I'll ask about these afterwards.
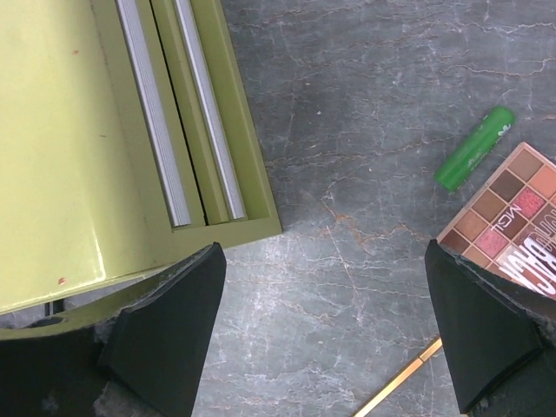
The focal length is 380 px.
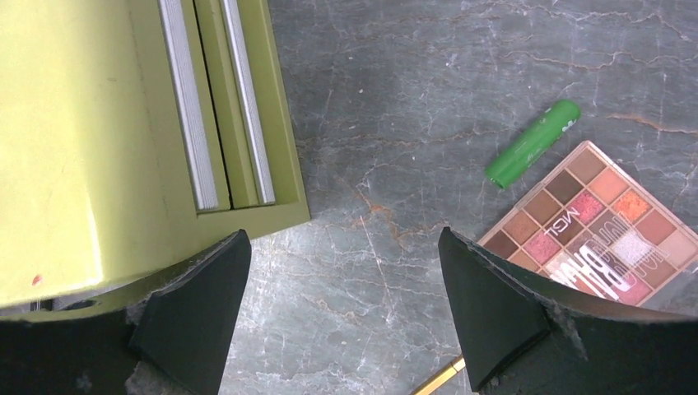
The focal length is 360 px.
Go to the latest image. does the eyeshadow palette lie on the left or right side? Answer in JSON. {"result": "right"}
